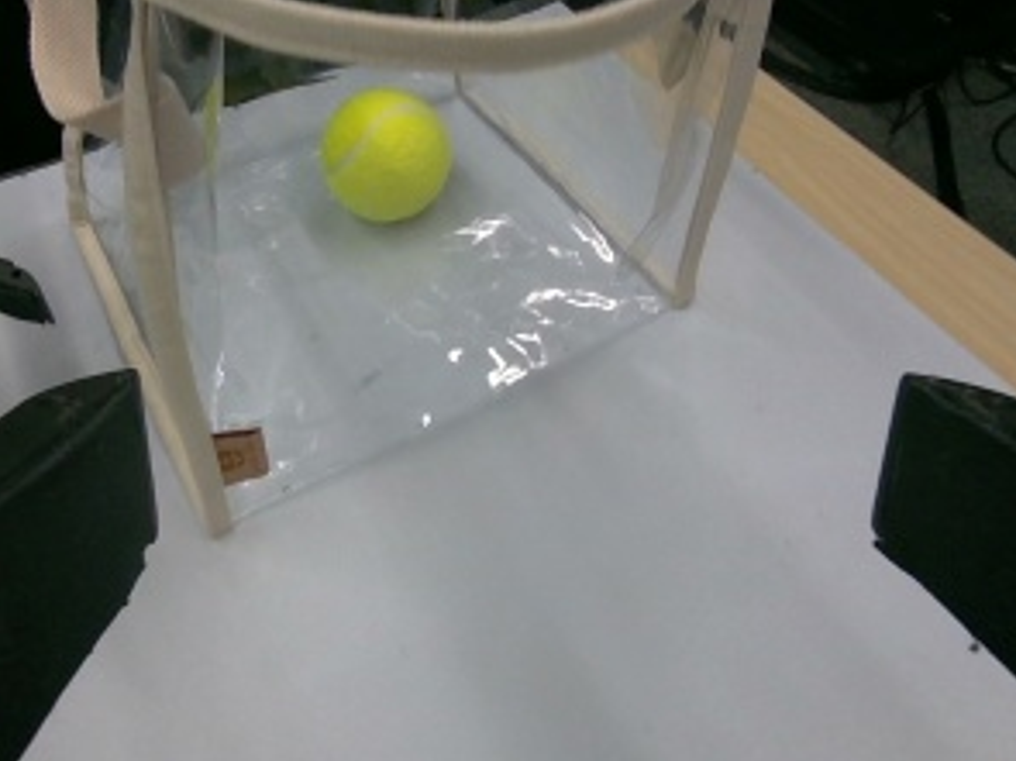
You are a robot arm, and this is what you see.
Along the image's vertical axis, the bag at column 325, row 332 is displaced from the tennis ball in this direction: down.
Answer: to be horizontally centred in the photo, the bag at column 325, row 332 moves right.
